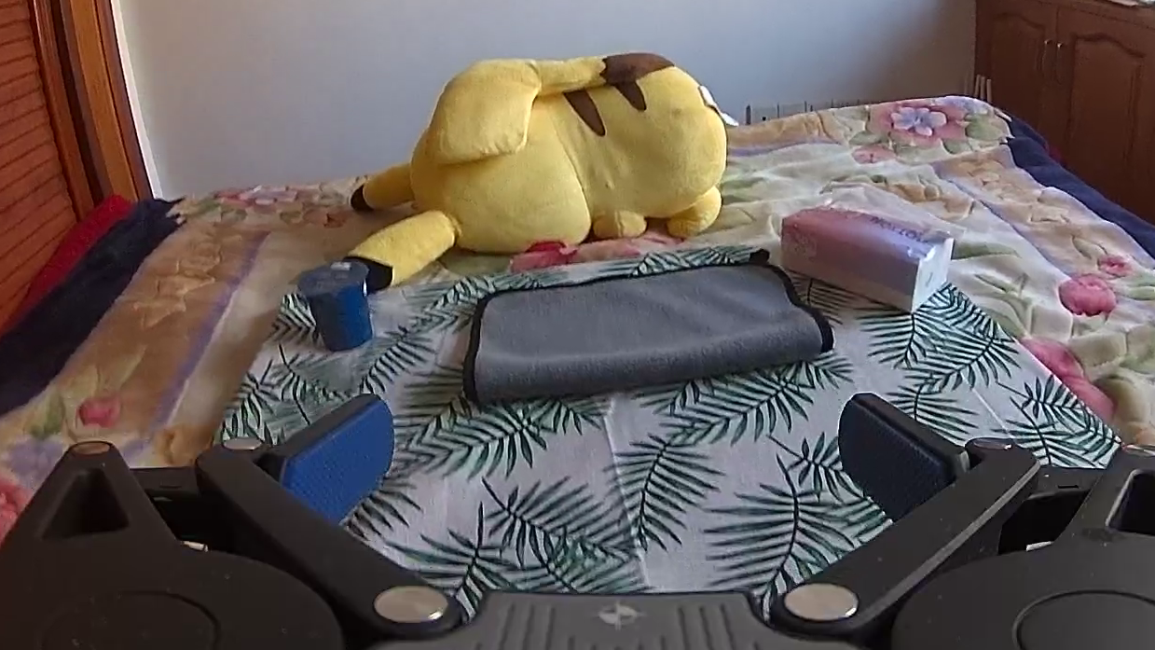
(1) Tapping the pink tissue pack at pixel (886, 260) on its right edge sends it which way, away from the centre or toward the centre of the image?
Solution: toward the centre
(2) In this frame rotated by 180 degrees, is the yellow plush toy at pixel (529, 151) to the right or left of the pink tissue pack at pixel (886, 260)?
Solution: right
